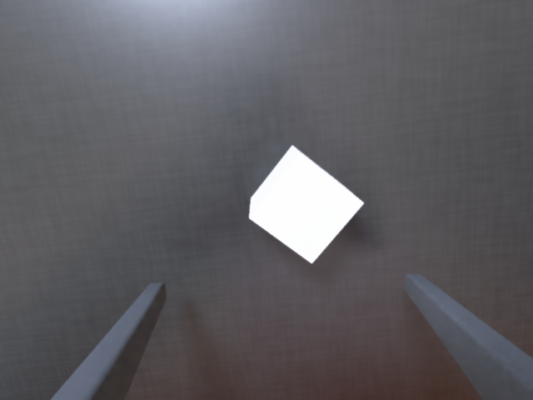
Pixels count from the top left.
**Question:** Is point (292, 84) beyond where the jaws end up after a 4 centimetres advance along their pointing direction? Answer yes or no.
**Answer:** no

**Question:** What 3D move, in the hand's own frame, puts the fingertips on the cube at (302, 205)? I need it in centimetres.
**Answer:** right: 0.5 centimetres, up: 3.6 centimetres, back: 0.7 centimetres

**Question:** Along the tool's pointing axis, how far past the tip is point (494, 73)? I need it in centimetres.
**Answer:** about 2.3 centimetres

